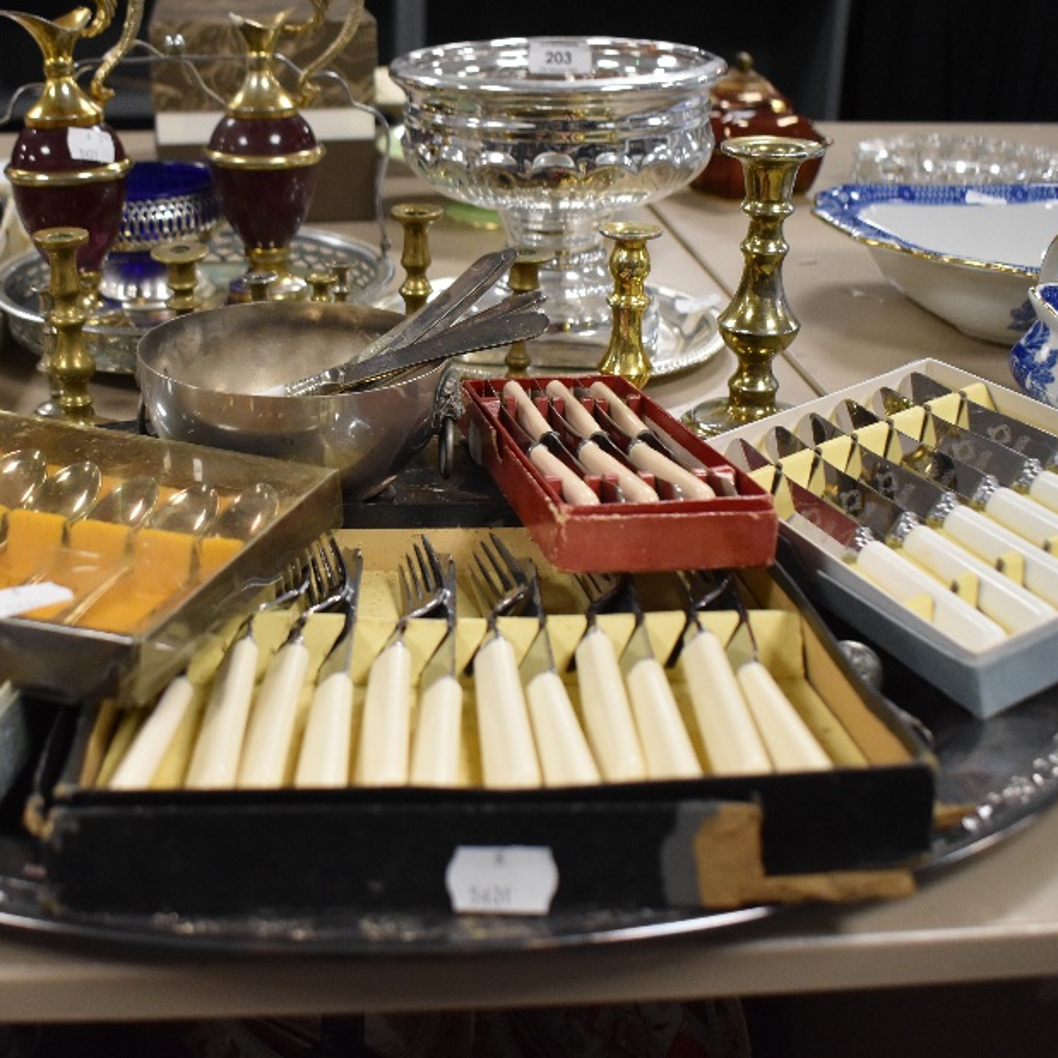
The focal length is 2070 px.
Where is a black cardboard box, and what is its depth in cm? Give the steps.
Location: (487, 822)
Opposite edges: (48, 856), (932, 802)
Apparent span = sqrt((932 - 48)**2 + (856 - 802)**2) = 886 px
True span ~ 27.9 cm
Distance from the camera = focal length * true span / apparent span = 2070 * 27.9 / 886 = 65.2 cm
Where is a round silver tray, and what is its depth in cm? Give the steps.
Location: (142, 319)
Opposite edges: (5, 315), (386, 261)
Apparent span = sqrt((386 - 5)**2 + (315 - 261)**2) = 385 px
True span ~ 21.7 cm
Distance from the camera = focal length * true span / apparent span = 2070 * 21.7 / 385 = 116.7 cm
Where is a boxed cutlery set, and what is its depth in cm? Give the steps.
Location: (493, 748)
Opposite edges: (41, 769), (904, 735)
Apparent span = sqrt((904 - 41)**2 + (769 - 735)**2) = 864 px
True span ~ 28.8 cm
Distance from the camera = focal length * true span / apparent span = 2070 * 28.8 / 864 = 69.0 cm
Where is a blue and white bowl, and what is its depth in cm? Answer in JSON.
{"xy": [1012, 242], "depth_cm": 121.2}
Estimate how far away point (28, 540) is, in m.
0.771
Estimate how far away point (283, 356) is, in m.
0.935
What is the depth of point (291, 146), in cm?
108.4
